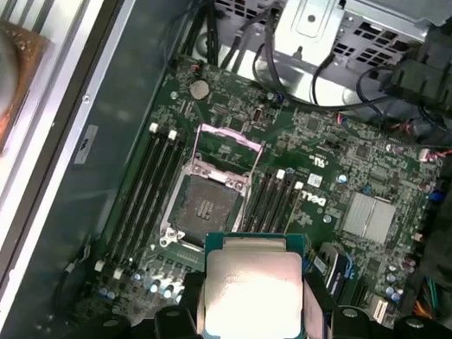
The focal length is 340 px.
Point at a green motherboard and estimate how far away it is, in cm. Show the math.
Location: (328, 182)
Opposite edges: (123, 182), (404, 286)
Apparent span = √((404 − 123)² + (286 − 182)²) = 300 px
Real span ≈ 30.7 cm
Depth = focal length × real span ÷ apparent span = 340 × 30.7 ÷ 300 = 34.8 cm
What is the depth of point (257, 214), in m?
0.350
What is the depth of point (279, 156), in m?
0.357
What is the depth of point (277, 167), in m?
0.356
